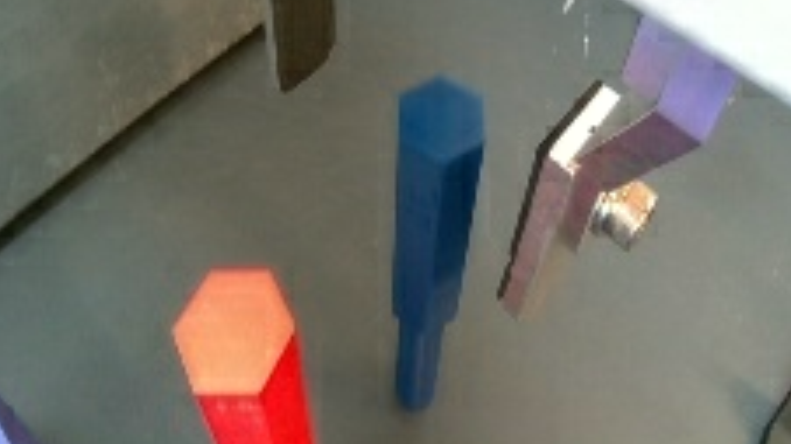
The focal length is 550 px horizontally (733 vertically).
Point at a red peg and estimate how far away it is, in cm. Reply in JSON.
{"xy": [236, 340], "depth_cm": 9.9}
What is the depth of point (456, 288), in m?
0.158
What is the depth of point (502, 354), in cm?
21.3
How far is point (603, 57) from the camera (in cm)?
29.7
